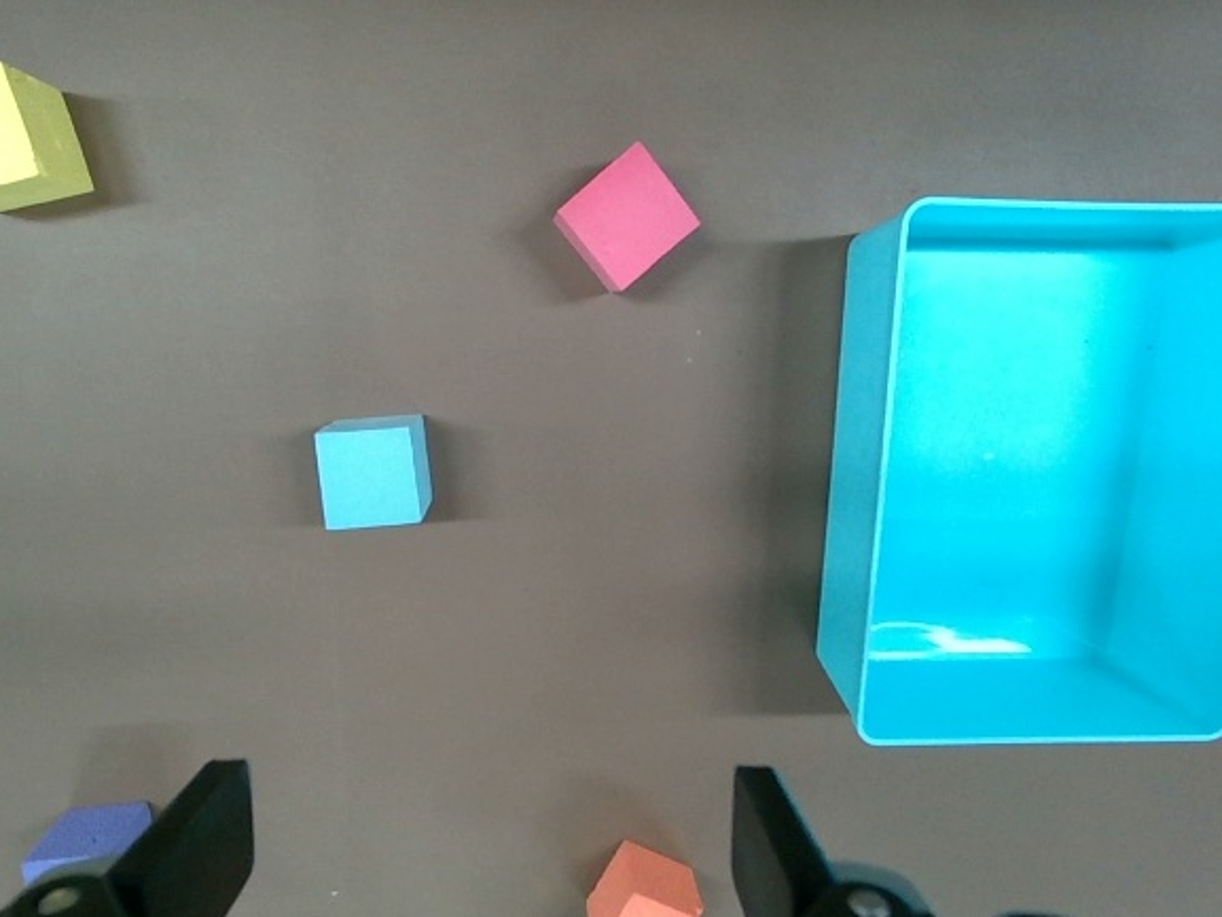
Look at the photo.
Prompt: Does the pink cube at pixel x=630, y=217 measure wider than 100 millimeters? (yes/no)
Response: No.

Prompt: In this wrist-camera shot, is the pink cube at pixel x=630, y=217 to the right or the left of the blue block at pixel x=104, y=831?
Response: right

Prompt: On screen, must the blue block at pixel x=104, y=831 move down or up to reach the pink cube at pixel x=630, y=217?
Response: up

